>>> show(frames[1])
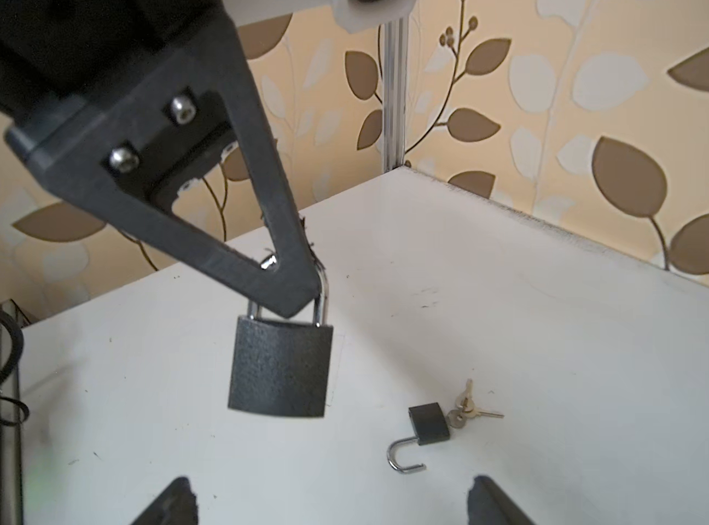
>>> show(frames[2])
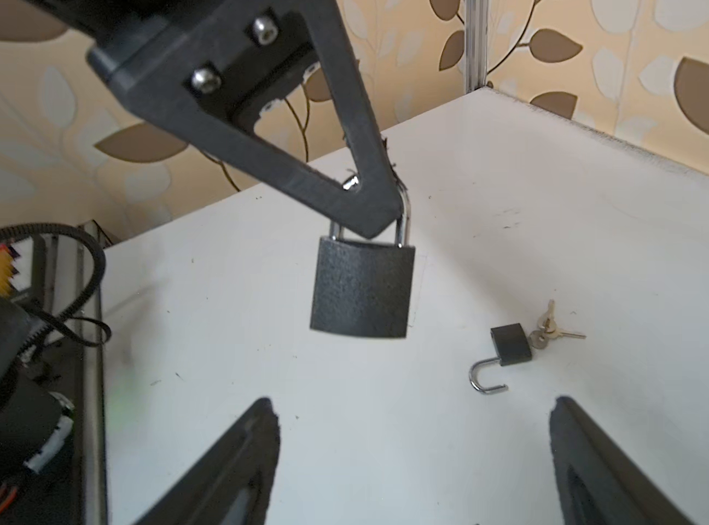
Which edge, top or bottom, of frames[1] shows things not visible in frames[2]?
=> top
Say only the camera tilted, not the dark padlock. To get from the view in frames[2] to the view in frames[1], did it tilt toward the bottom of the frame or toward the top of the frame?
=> toward the top of the frame
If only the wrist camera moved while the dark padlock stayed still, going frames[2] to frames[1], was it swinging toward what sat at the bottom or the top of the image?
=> the top
